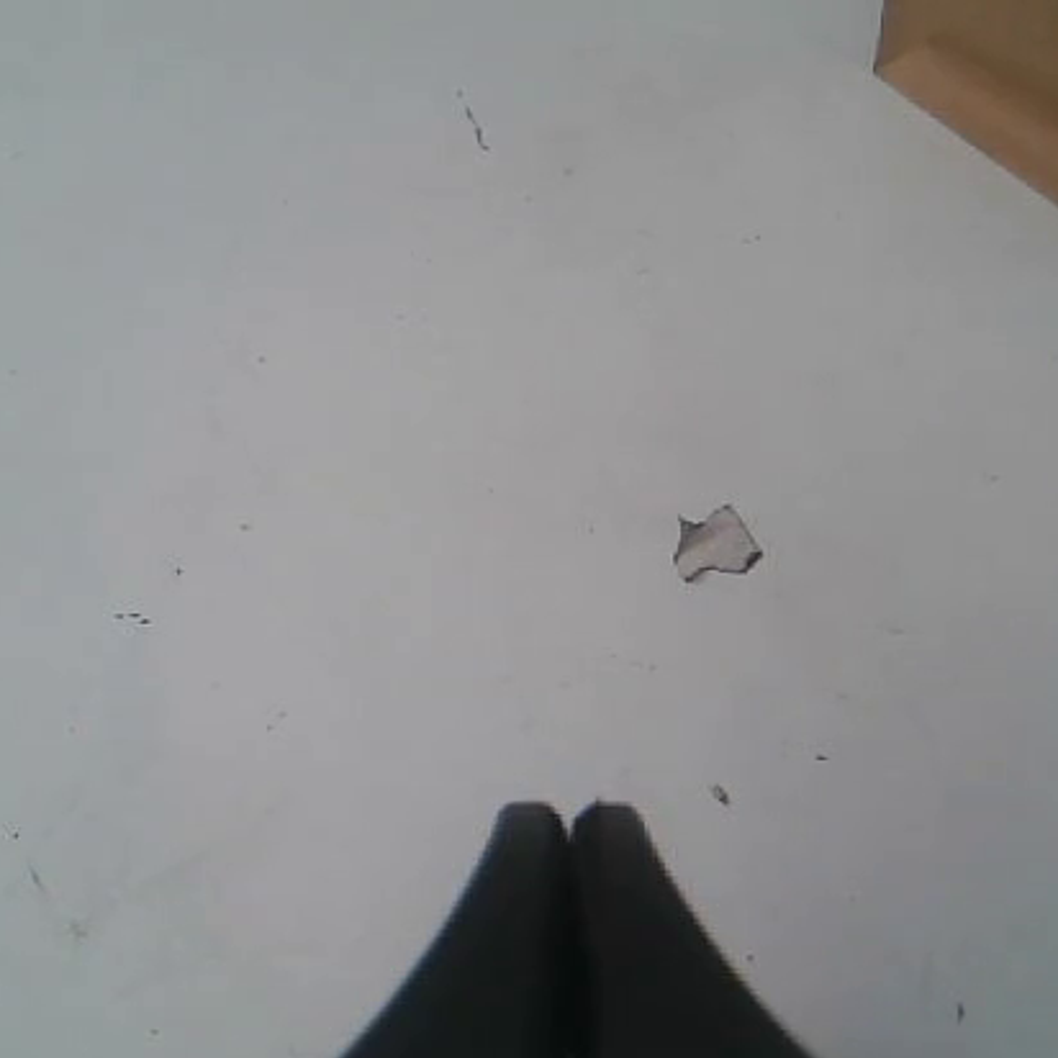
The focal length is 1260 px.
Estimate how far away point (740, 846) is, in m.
0.251
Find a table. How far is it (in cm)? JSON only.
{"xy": [250, 386], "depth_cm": 35.9}
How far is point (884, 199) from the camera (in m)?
0.395
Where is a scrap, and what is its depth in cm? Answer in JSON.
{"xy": [715, 540], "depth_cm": 30.6}
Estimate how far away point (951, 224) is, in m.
0.383
